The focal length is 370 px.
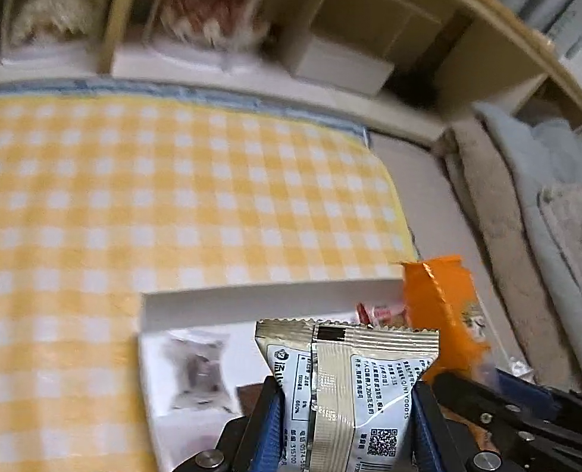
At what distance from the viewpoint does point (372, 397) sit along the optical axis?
0.309 feet

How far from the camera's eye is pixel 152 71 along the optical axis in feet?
1.160

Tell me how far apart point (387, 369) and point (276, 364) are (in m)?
0.032

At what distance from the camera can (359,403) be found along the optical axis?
93 mm

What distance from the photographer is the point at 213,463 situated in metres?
0.068

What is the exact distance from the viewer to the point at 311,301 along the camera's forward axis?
0.786 ft

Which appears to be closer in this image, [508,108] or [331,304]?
[331,304]

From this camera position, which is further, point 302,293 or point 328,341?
point 302,293

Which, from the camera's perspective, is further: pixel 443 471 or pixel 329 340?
pixel 329 340

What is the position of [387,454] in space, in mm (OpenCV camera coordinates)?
(25, 60, 89)

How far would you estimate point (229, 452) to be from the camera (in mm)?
73

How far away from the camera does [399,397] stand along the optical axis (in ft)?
0.310

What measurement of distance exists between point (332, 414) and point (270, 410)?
17mm

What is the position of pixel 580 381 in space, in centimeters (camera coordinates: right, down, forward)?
(35.2, 16.9, 33.5)

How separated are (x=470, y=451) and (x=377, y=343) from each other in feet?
0.150

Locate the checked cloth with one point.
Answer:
(48,249)

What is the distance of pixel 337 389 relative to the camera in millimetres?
96

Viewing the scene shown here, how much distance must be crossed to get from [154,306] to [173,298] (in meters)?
0.012
